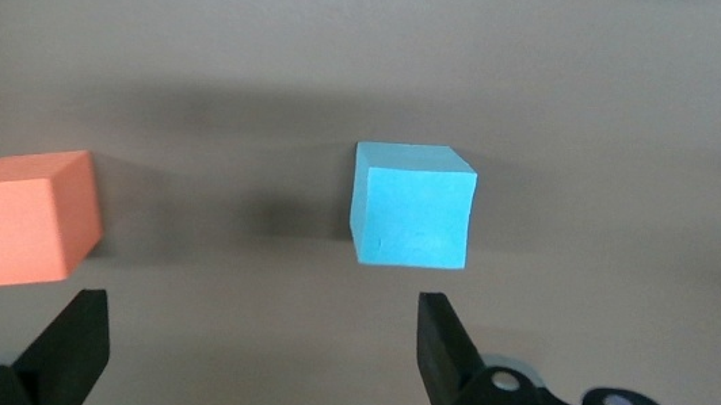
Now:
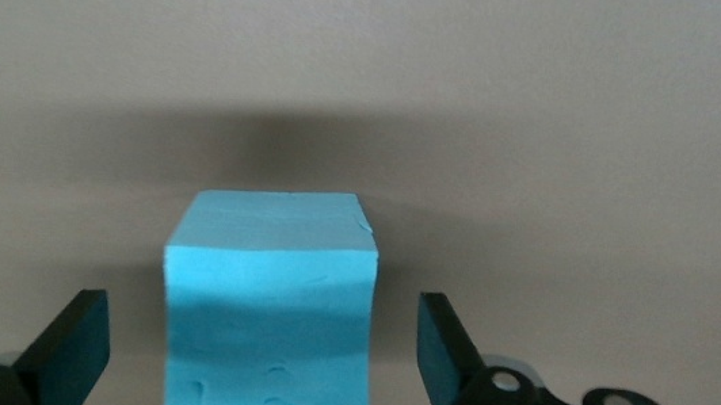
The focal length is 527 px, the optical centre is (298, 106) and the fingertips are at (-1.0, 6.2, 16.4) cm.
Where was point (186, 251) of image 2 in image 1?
[377, 170]
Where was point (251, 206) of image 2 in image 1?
[393, 150]
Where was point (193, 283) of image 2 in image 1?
[379, 187]
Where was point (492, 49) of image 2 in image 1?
[537, 64]
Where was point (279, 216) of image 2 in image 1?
[414, 155]
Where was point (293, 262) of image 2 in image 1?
[432, 177]
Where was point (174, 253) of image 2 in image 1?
[371, 171]
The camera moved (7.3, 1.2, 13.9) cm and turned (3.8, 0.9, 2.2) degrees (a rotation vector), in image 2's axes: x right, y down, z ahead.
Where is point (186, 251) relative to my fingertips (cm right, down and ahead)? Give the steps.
Same point in image 1: (377, 170)
Lens distortion: small
Corrected for the turn = (377, 170) rotated by (-3.8, -0.9, -2.2) degrees = (372, 203)
Disparity in x = 372 - 186 = 186 px
Pixels from centre = 372 - 298 = 74 px
Depth = (focal length · move right - pixels from centre · move ahead) / disparity = (527 · 7.3 - 74 · 13.9) / 186 = (3847.1 - 1028.6) / 186 = 2818.5 / 186 = 15.2 cm
Right of the camera = (x - centre x) · depth / focal length = (186 - 298) · 15.2 / 527 = -3.2 cm
Down from the camera = (y - centre y) · depth / focal length = (251 - 106) · 15.2 / 527 = 4.2 cm
Offset = (right, down, depth) - fingertips = (-3.2, 4.2, 15.2) - (-1.0, 6.2, 16.4) = (-2.2, -2.0, -1.2) cm
Would closing now pinch that exact spot? no
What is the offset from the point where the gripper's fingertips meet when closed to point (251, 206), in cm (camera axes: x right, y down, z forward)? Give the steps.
Same point in image 1: (393, 150)
Lens distortion: small
Corrected for the turn = (393, 150) rotated by (-3.8, -0.9, -2.2) degrees = (387, 182)
Disparity in x = 387 - 251 = 136 px
Pixels from centre = 387 - 298 = 89 px
Depth = (focal length · move right - pixels from centre · move ahead) / disparity = (527 · 7.3 - 89 · 13.9) / 136 = (3847.1 - 1237.1) / 136 = 2610 / 136 = 19.2 cm
Right of the camera = (x - centre x) · depth / focal length = (251 - 298) · 19.2 / 527 = -1.7 cm
Down from the camera = (y - centre y) · depth / focal length = (206 - 106) · 19.2 / 527 = 3.6 cm
Offset = (right, down, depth) - fingertips = (-1.7, 3.6, 19.2) - (-1.0, 6.2, 16.4) = (-0.7, -2.6, 2.8) cm
Would closing now pinch that exact spot? no
